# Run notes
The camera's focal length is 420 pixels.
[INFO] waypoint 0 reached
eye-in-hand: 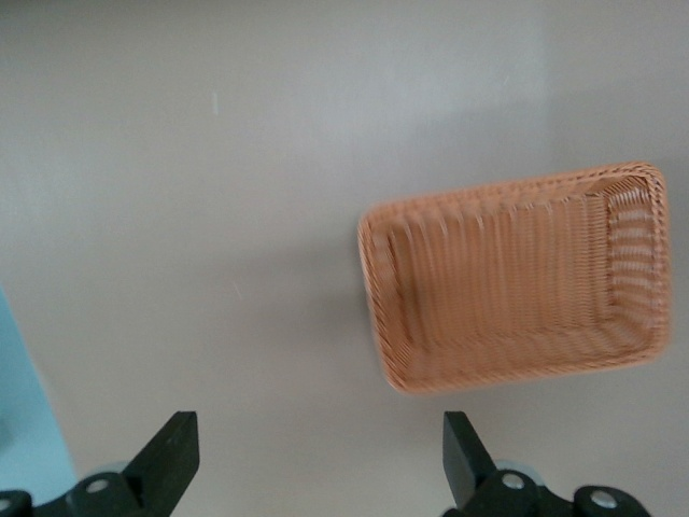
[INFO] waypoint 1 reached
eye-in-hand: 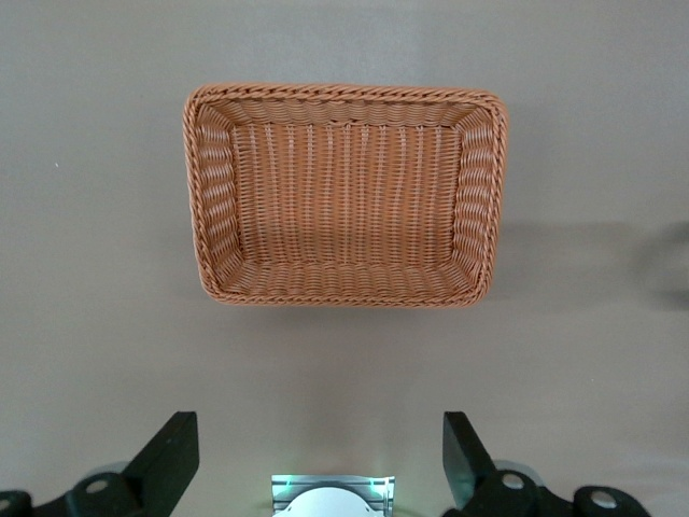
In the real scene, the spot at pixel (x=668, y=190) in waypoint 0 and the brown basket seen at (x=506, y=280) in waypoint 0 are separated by 22.4 centimetres, point to point.
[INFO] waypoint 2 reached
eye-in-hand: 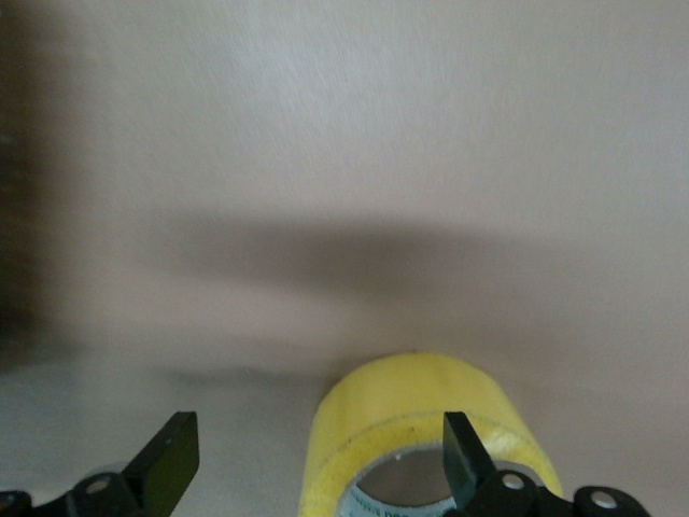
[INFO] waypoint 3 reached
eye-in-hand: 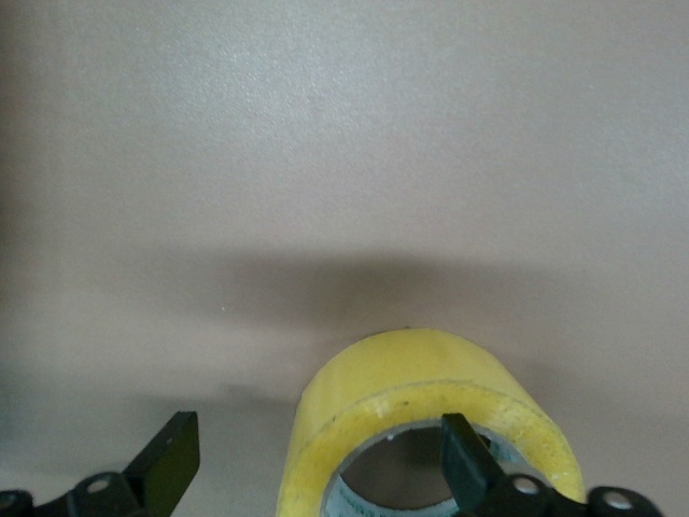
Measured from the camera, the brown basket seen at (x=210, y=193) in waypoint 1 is 47.0 centimetres away.
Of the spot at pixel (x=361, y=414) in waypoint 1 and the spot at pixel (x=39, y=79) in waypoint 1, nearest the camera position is the spot at pixel (x=39, y=79) in waypoint 1.
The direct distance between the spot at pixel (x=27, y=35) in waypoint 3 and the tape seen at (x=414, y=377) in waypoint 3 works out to 18.9 centimetres.
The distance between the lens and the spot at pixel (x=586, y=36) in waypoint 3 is 16.1 centimetres.
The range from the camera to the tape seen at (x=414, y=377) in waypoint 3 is 14.1 centimetres.
